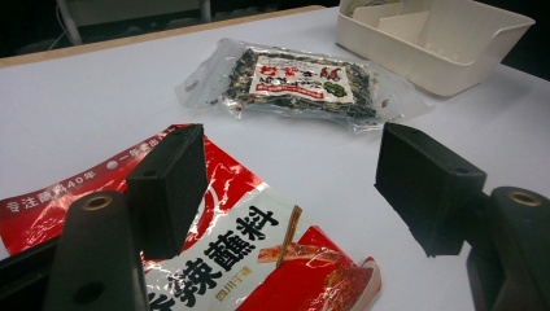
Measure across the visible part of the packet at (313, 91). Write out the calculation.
True span ≈ 27.5 cm
Edge pixels: (195, 71), (425, 110)
Span in the image = √((425 − 195)² + (110 − 71)²) = 233 px
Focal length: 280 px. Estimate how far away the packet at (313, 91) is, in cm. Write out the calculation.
Depth = focal length × true span ÷ span in the image = 280 × 27.5 ÷ 233 = 33.0 cm
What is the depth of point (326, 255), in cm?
17.9
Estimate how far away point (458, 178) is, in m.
0.07
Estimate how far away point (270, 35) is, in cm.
48.3
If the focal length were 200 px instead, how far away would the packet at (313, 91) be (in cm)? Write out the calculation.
Depth = focal length × true span ÷ span in the image = 200 × 27.5 ÷ 233 = 23.6 cm
